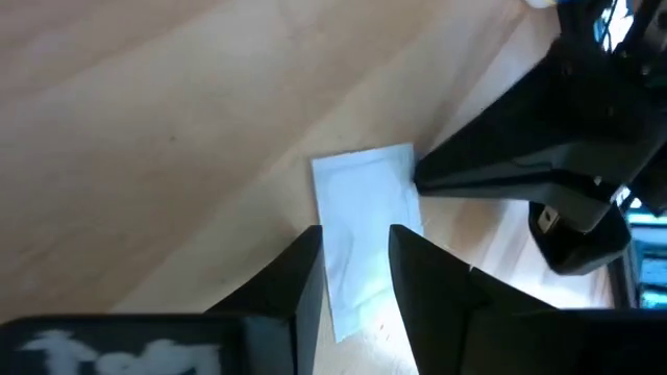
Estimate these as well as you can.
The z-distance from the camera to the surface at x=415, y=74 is 139 mm.
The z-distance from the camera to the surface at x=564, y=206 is 142 mm.
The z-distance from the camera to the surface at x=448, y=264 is 77 mm.
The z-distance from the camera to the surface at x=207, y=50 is 79 mm.
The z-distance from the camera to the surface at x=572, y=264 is 182 mm.
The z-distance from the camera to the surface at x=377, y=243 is 123 mm.
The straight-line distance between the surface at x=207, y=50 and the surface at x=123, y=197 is 38 mm.
